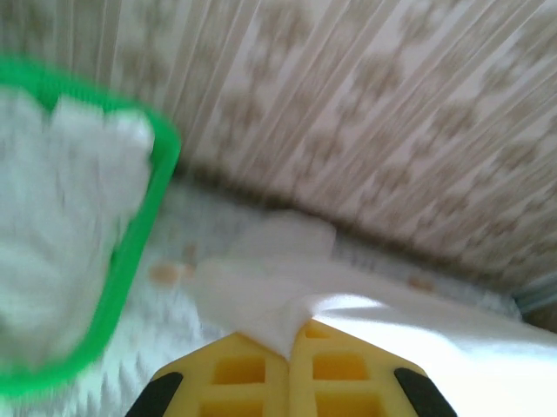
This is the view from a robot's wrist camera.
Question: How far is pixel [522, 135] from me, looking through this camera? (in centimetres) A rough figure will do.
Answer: 51 centimetres

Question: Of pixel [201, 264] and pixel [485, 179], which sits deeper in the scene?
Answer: pixel [485, 179]

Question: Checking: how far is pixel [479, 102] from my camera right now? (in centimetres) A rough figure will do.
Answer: 47 centimetres

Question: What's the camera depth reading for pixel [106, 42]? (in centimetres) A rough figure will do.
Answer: 43 centimetres

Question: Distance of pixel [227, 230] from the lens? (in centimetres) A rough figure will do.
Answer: 55 centimetres

